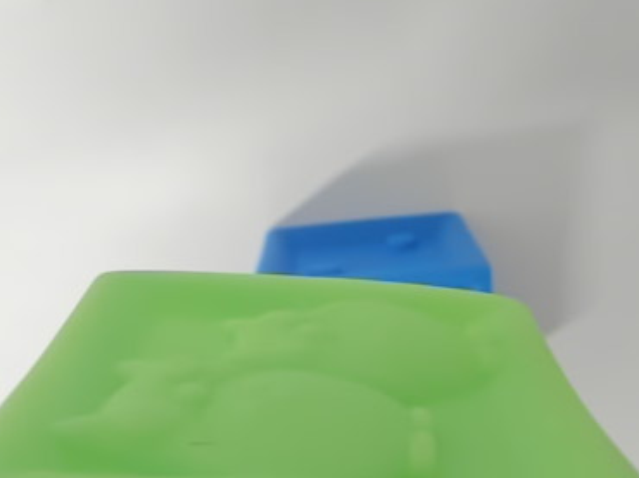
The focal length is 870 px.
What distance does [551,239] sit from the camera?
9.55 inches

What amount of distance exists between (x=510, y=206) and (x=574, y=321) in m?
0.04

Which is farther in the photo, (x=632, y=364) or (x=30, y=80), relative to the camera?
(x=632, y=364)

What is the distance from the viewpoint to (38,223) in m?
0.24

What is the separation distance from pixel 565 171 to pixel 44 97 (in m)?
0.14

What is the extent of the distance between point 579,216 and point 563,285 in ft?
0.07

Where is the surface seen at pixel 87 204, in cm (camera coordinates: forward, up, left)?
(24.0, 0.9, 6.3)

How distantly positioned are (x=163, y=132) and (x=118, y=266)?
0.132ft

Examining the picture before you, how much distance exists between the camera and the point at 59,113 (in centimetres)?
23.4

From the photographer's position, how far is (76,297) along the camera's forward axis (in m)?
0.25

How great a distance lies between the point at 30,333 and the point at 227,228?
0.213 ft

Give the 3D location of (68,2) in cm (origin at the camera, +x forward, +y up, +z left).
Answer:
(22.7, 6.0, 6.4)

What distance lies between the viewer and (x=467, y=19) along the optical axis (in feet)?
0.75

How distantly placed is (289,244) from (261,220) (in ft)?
0.07

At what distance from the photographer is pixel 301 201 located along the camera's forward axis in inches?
9.43

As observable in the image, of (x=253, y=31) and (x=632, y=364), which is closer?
(x=253, y=31)

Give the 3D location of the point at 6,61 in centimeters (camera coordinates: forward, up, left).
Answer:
(23.0, 4.6, 8.1)

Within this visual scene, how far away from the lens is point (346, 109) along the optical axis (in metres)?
0.23

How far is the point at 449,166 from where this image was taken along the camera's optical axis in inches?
9.35

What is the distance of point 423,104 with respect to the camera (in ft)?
0.77
